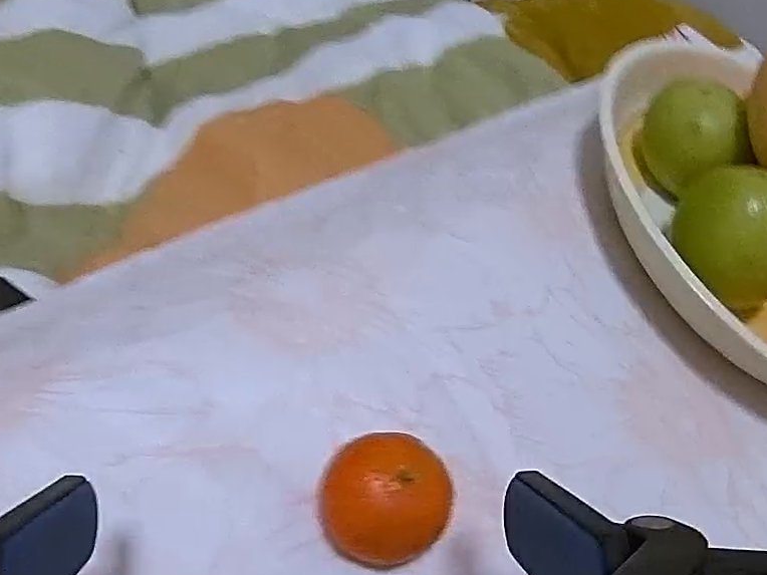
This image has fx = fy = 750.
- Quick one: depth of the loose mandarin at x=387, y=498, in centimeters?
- About 18.7 centimeters.
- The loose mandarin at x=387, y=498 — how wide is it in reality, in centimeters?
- About 3.6 centimeters.
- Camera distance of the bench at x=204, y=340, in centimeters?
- About 23.3 centimeters.
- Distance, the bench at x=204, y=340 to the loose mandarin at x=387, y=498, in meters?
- About 0.080 meters.
